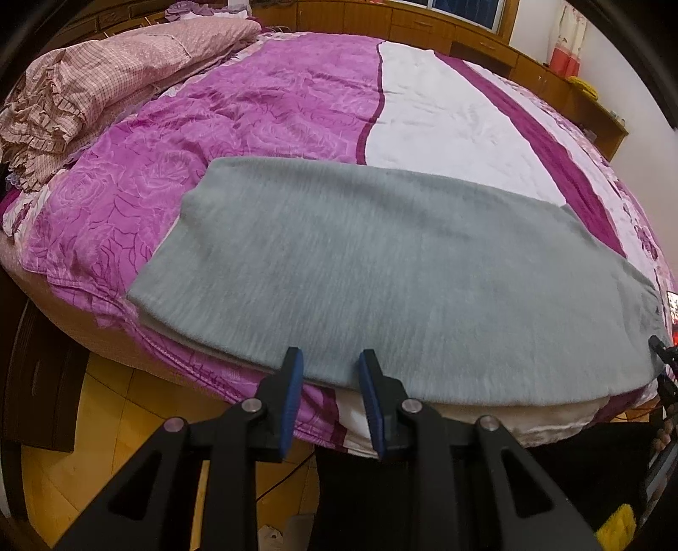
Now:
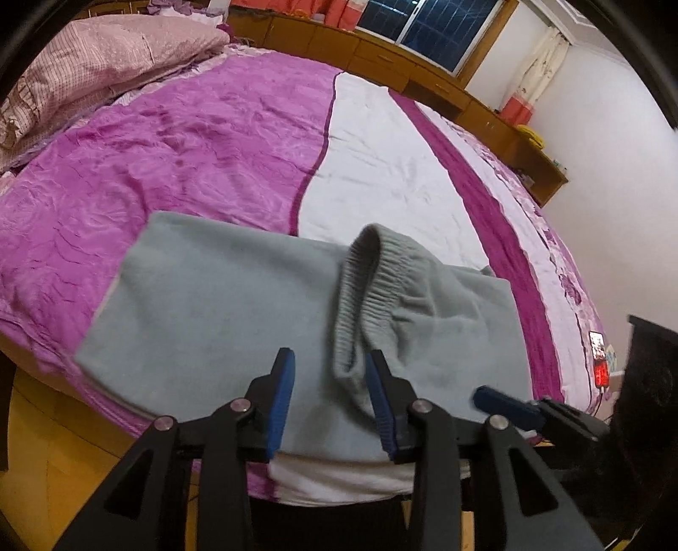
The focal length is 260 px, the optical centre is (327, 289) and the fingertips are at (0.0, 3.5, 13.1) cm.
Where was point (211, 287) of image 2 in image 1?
[276, 214]
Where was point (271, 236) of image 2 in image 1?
[337, 165]
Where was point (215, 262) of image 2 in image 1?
[279, 192]
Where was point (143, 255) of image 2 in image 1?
[202, 194]
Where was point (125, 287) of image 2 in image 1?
[185, 224]
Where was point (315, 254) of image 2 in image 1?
[387, 178]
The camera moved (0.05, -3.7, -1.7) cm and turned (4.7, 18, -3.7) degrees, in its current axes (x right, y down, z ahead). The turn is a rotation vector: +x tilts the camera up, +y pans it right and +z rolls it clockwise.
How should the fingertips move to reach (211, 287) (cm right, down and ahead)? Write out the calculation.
Match in image 1: (276, 214)
Lens distortion: small
Without the rotation = (276, 214) rotated by (-4.7, -18, 3.7) degrees = (190, 223)
Disparity in y = 223 - 287 = -64 px
Pixels from centre = 223 - 289 = -66 px
Depth = (focal length * move down - pixels from centre * move ahead) / disparity = (260 * (-3.7) - (-66) * (-1.7)) / (-64) = (-962 - 112.2) / (-64) = -1074.2 / (-64) = 16.8 cm
Right of the camera: about -8.0 cm
Down from the camera: about -0.1 cm
From the fingertips = (right, down, depth) - fingertips = (-8.0, -0.1, 16.8) - (0.0, 3.5, 13.1) = (-8.0, -3.6, 3.7) cm
Between the fingers? no
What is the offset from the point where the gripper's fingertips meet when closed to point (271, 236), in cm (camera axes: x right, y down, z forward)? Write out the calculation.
Match in image 1: (337, 165)
Lens distortion: too large to triangulate
Depth by eye: about 19.5 cm
Right of the camera: about -4.3 cm
Down from the camera: about -4.1 cm
From the fingertips = (right, down, depth) - fingertips = (-4.3, -4.1, 19.5) - (0.0, 3.5, 13.1) = (-4.3, -7.6, 6.4) cm
Between the fingers? no
